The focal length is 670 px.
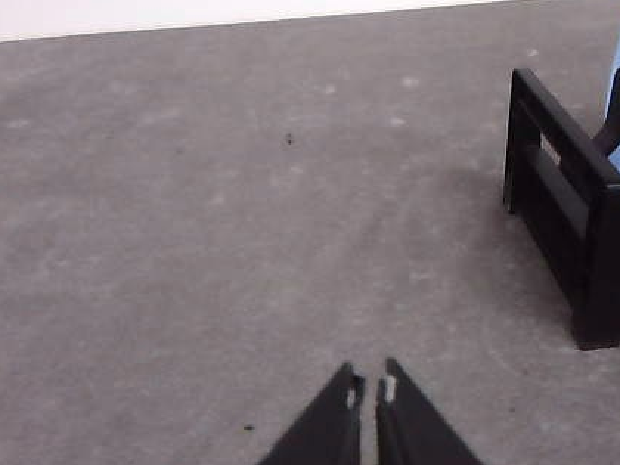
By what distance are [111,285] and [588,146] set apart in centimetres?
23.8

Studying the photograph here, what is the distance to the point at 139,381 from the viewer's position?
0.292m

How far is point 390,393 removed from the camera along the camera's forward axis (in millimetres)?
111

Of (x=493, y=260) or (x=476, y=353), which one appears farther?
(x=493, y=260)

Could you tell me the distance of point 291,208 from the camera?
39.4 cm

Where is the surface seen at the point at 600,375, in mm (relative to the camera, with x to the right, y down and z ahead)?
(116, 57, 262)

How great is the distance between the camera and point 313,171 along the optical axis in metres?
0.427

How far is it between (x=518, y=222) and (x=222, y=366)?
17.5 cm

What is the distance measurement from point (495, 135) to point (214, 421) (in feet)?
0.902

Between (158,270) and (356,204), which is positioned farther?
(356,204)

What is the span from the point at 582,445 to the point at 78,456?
186 millimetres

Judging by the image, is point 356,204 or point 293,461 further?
point 356,204

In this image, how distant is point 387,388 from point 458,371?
16.7cm

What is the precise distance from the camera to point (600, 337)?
270 millimetres

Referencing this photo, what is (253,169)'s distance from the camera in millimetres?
440

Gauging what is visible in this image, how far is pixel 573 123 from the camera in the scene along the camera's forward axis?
27.3 centimetres

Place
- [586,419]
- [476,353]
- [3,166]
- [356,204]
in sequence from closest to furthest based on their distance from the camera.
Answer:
[586,419] → [476,353] → [356,204] → [3,166]

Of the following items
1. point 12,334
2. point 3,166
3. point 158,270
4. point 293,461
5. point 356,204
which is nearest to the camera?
point 293,461

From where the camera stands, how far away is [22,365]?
0.311 m

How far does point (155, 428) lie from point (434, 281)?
142 mm

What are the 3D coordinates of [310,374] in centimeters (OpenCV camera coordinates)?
(0.0, 5.9, 28.3)

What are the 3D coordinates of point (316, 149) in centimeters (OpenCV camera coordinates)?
(0.5, -5.6, 45.3)

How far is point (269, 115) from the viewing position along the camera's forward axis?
1.661 feet
